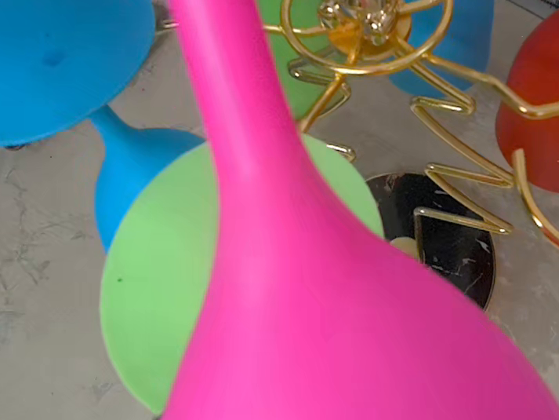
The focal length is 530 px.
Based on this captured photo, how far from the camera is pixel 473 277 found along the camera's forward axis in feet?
1.354

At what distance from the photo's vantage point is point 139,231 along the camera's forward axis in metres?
0.159

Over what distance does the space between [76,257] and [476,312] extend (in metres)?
0.509

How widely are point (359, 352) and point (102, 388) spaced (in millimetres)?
457

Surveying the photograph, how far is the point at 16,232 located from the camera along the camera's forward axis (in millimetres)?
560

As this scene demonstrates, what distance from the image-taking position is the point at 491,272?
1.350ft

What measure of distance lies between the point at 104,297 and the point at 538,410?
0.118 meters

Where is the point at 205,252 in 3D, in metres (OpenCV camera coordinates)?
(-0.018, 0.010, 0.153)

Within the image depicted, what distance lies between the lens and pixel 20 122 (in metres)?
0.188

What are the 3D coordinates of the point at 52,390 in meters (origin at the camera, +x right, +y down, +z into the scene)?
(-0.171, 0.130, 0.488)

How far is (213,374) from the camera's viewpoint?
6.3 centimetres

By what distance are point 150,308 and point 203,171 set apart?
0.037m

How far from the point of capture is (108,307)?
152mm

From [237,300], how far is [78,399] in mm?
459

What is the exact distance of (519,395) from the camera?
2.43 inches

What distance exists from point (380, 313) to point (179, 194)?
109mm

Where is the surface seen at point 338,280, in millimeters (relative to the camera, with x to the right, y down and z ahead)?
(7, 7, 61)

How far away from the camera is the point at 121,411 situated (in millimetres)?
467
